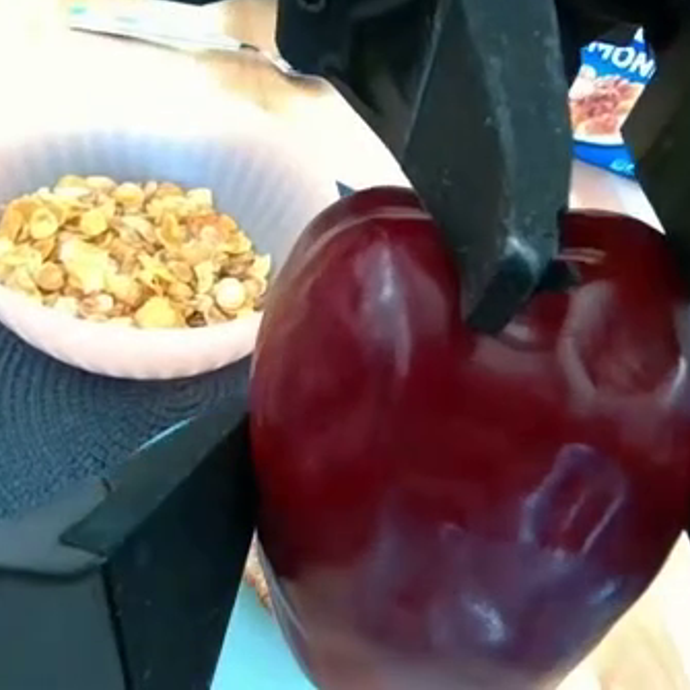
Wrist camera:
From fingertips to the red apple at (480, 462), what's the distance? 3 cm
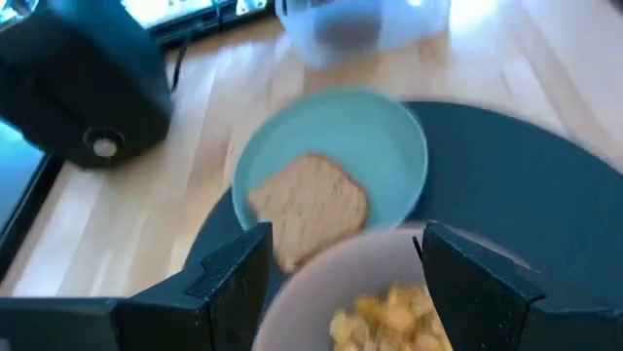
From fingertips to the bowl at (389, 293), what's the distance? 12 cm
